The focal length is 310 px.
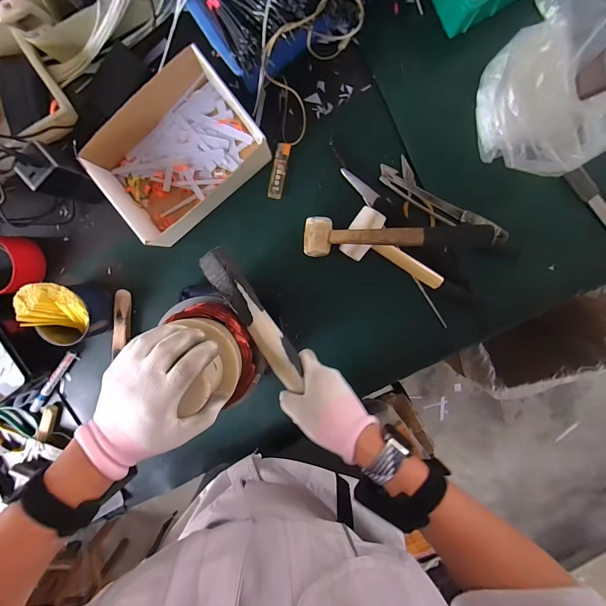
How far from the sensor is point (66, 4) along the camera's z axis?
1.424ft

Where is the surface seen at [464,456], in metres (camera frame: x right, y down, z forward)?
(0.724, 0.697, 1.443)

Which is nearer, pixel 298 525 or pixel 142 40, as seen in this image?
pixel 298 525

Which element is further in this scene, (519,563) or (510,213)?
(510,213)

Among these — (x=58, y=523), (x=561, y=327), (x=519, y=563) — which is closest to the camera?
(x=58, y=523)

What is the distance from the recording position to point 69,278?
53.9 cm

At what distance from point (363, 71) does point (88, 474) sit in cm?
64.5

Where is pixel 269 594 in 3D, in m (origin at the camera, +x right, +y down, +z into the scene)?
(-0.026, 0.212, 0.222)

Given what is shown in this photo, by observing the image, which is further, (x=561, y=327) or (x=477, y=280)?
(x=561, y=327)

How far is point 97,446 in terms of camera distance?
28.4 cm

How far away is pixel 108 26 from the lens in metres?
0.444

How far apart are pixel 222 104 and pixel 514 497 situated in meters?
1.898

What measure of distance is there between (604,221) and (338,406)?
1.722 feet

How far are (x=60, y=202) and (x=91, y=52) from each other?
245mm

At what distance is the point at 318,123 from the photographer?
499 millimetres

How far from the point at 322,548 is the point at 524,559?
19.7cm

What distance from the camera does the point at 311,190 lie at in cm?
51.4

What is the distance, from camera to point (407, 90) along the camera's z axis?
556 millimetres

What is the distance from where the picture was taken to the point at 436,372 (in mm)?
1320

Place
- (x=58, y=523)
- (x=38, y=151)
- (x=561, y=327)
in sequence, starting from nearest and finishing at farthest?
1. (x=58, y=523)
2. (x=38, y=151)
3. (x=561, y=327)

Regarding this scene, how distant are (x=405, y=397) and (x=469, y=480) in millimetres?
905

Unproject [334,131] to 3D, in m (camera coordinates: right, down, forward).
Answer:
(0.048, -0.276, 0.496)

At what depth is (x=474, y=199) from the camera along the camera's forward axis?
661 millimetres
